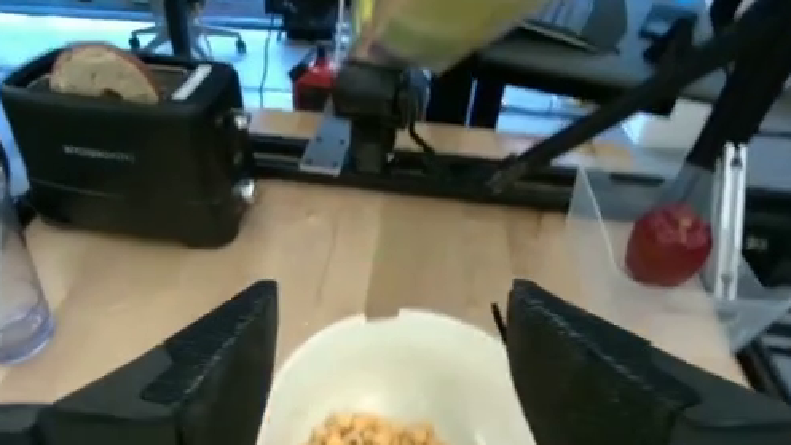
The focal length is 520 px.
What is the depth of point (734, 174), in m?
0.512
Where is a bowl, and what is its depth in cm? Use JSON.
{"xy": [413, 366], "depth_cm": 37.0}
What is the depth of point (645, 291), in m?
0.409
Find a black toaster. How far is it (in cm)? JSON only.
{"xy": [139, 169], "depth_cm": 48.9}
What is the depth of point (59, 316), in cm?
46.7
